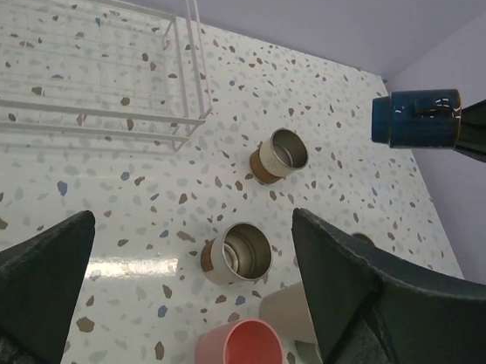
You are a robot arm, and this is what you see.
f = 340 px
Tell me whether the red cup at column 248, row 341 sits left of the fingers.
No.
Which way should I jog the tool to line it up with the dark blue cup at column 411, row 119, left or right?
right
How far ahead of the fingertips is the red cup at column 248, row 341, measured along the gripper's pointing direction (centimeters)?
2.7
Along the approach vector, what's the offset from the TCP to the dark blue cup at column 411, row 119 (centimeters)?
18.4
